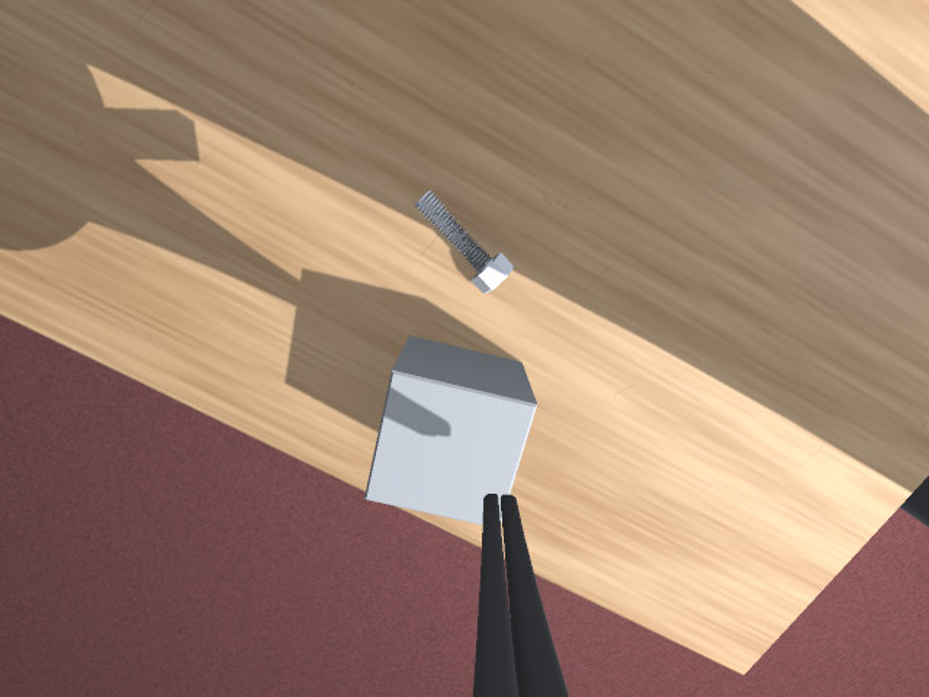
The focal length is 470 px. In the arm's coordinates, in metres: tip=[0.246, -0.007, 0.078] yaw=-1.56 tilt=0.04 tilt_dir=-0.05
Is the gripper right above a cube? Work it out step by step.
Cube: pixel (450, 430)
Where the gripper would land: (495, 463)
Error right in the image ~ -0.014 m
Error up in the image ~ 0.010 m
Image right, in the arm's axes = (cos(yaw), sin(yaw)) = (cos(-1.56), sin(-1.56)) = (0.011, -1.000)
Image up, in the arm's axes = (-sin(yaw), cos(yaw)) = (1.000, 0.011)
Move = error right * image right + error up * image up = -0.014 * (0.011, -1.000) + 0.010 * (1.000, 0.011) = (0.010, 0.014) m
Target = tip + move = (0.246, -0.007) + (0.010, 0.014) = (0.256, 0.007) m
Length of the move = sqrt(0.010**2 + 0.014**2) = 0.017 m
Lined up (within 0.02 m)? 0.017 < 0.02, so yes
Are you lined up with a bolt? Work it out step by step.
Bolt: pixel (475, 254)
Where the gripper would land: (495, 463)
Error right in the image ~ -0.008 m
Error up in the image ~ 0.059 m
Image right, in the arm's axes = (cos(yaw), sin(yaw)) = (cos(-1.56), sin(-1.56)) = (0.011, -1.000)
Image up, in the arm's axes = (-sin(yaw), cos(yaw)) = (1.000, 0.011)
Move = error right * image right + error up * image up = -0.008 * (0.011, -1.000) + 0.059 * (1.000, 0.011) = (0.059, 0.009) m
Target = tip + move = (0.246, -0.007) + (0.059, 0.009) = (0.305, 0.002) m
Length of the move = sqrt(0.059**2 + 0.009**2) = 0.060 m
Lined up (within 0.02 m)? 0.060 >= 0.02, so no
